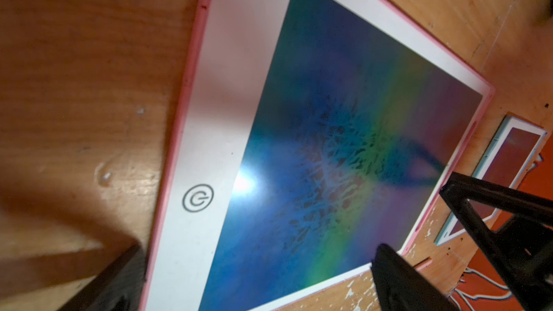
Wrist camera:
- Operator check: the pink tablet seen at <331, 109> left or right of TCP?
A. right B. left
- A
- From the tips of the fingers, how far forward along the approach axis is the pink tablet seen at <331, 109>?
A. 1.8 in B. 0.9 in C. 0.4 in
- A
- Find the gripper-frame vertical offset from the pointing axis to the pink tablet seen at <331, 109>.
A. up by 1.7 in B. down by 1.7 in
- A
